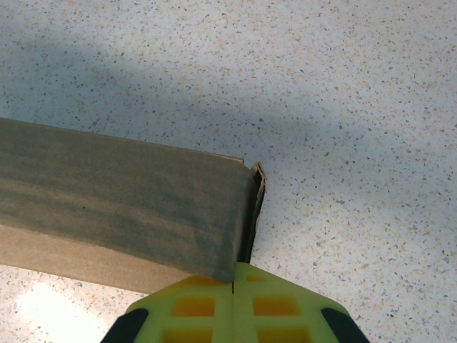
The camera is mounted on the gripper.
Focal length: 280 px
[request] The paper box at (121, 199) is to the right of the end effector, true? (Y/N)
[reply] N
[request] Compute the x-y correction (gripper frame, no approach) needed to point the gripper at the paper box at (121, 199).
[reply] It's 1.5 in to the left and 0.9 in up.
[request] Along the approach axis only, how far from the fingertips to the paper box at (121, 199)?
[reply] 0.5 in in the pointing direction.
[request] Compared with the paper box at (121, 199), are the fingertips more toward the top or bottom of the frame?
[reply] The fingertips are closer to the bottom edge than the paper box at (121, 199).
